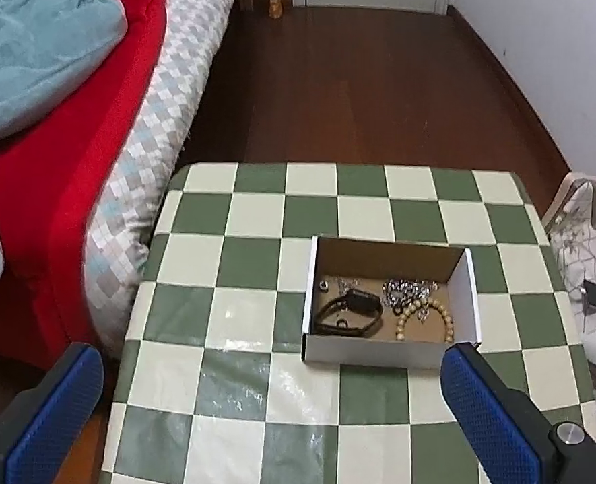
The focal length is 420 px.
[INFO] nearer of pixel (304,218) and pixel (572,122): pixel (304,218)
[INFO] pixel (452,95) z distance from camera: 158.4cm
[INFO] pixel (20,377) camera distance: 82.0cm
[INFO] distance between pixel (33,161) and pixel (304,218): 44.2cm
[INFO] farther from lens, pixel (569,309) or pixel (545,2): pixel (545,2)
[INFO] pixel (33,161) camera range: 55.7cm
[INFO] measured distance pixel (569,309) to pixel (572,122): 102.0cm
